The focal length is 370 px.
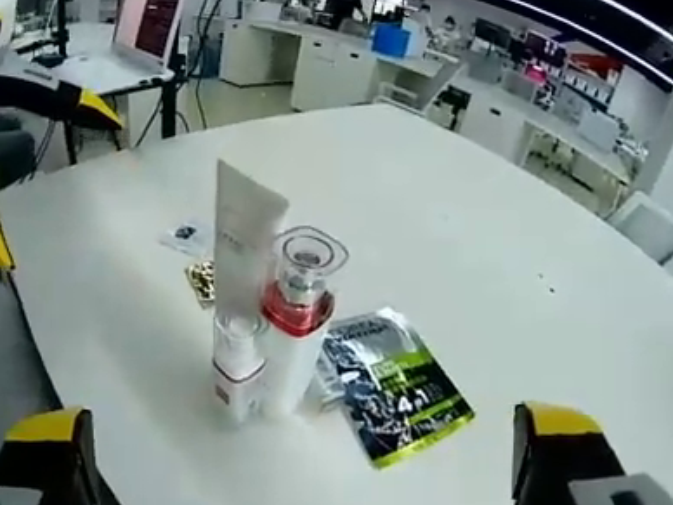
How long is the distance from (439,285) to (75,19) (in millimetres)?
5371

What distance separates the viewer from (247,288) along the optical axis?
9.02 inches

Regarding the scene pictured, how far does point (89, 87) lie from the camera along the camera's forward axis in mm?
478

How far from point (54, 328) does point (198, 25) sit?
416.6cm

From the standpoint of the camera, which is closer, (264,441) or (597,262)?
(264,441)

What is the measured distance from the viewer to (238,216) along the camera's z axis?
0.700ft

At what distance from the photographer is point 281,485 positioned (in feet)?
0.772

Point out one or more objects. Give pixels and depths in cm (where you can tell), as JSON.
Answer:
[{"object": "tall white tube", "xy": [247, 233], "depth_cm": 21.3}, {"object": "small white bottle", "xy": [235, 361], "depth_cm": 20.7}, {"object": "sachet", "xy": [394, 387], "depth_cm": 32.6}, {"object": "white table", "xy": [587, 283], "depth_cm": 57.1}, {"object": "clear bottle", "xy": [297, 308]}]

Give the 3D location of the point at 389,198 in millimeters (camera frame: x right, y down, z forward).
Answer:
(92, -93, 624)

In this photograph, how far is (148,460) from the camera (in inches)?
8.62

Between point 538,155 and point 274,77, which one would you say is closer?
point 274,77

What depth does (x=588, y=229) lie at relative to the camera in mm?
780

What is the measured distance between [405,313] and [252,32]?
142.60 inches

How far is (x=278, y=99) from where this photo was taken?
3240 mm

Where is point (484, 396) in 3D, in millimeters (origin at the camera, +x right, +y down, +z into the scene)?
(158, 150, 341)

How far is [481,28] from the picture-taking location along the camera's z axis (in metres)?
4.034

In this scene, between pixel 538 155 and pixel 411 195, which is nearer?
pixel 411 195

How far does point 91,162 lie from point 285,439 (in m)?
0.560
